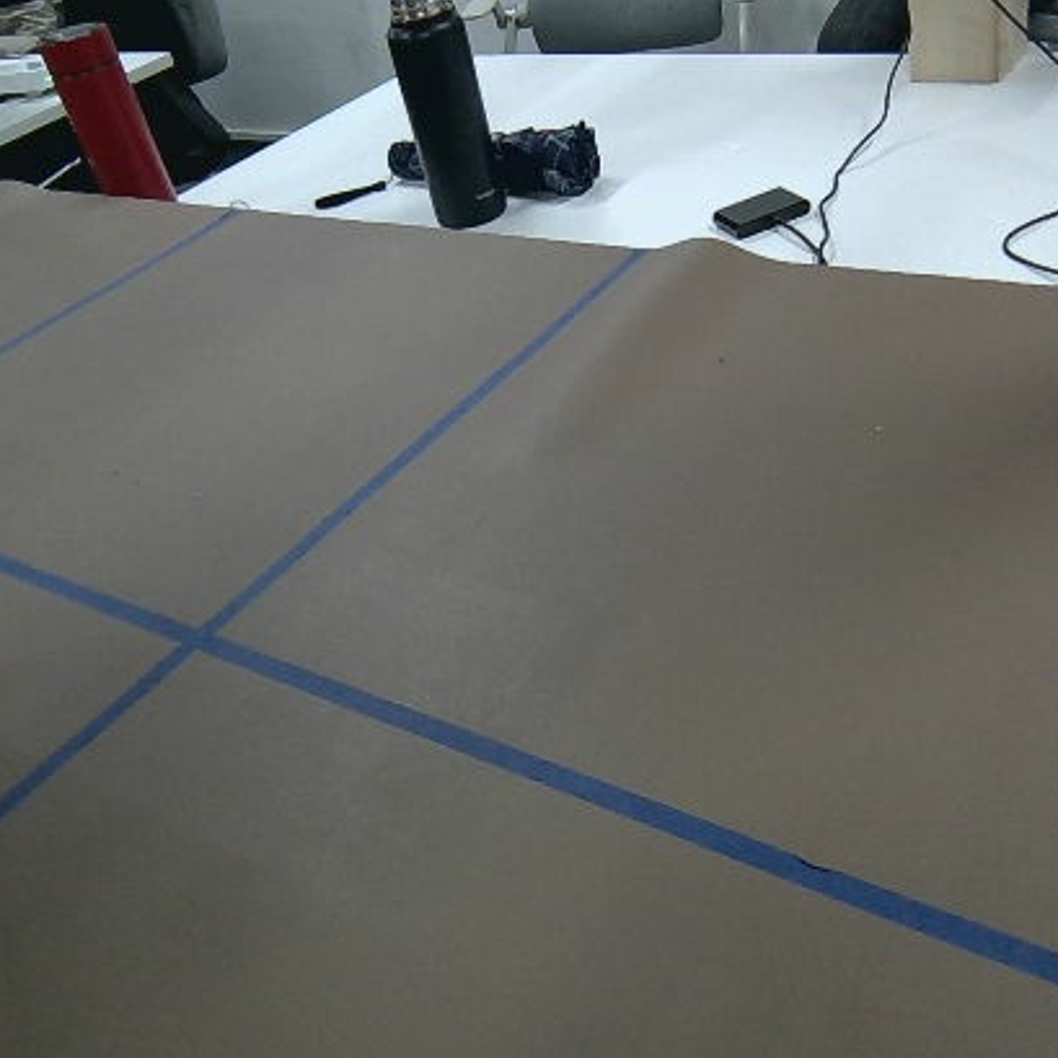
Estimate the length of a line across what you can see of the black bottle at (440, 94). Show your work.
Actual size: about 6.6 cm
Opposite edges: (407, 104), (477, 85)
Apparent size = sqrt((477 - 407)^2 + (104 - 85)^2) = 73 px
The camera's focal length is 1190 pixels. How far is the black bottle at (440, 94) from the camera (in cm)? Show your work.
Depth = focal length * actual size / apparent size = 1190 * 6.6 / 73 = 107.6 cm
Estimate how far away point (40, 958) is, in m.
0.420
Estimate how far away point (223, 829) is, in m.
0.452
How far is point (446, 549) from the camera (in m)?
0.568
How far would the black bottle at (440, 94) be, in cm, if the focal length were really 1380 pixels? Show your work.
Depth = focal length * actual size / apparent size = 1380 * 6.6 / 73 = 124.8 cm
